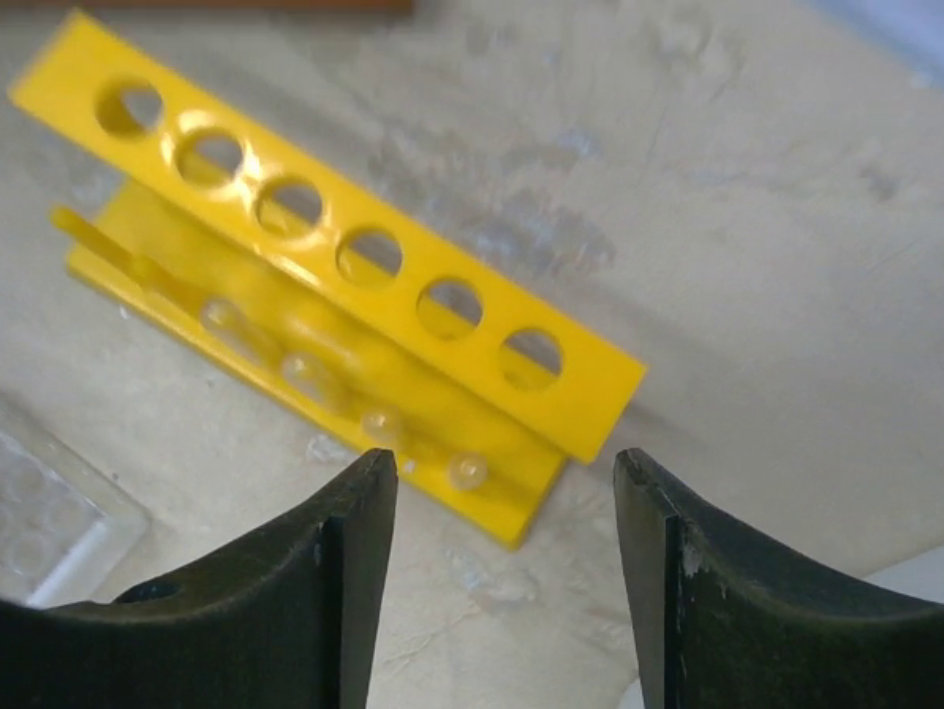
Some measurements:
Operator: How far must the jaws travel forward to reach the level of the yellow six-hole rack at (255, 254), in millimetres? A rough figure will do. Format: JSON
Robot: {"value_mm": 95}
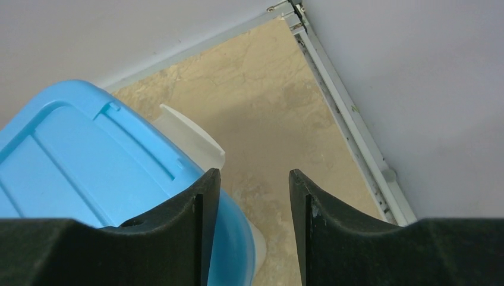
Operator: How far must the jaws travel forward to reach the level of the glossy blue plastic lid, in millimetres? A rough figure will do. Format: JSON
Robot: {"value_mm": 21}
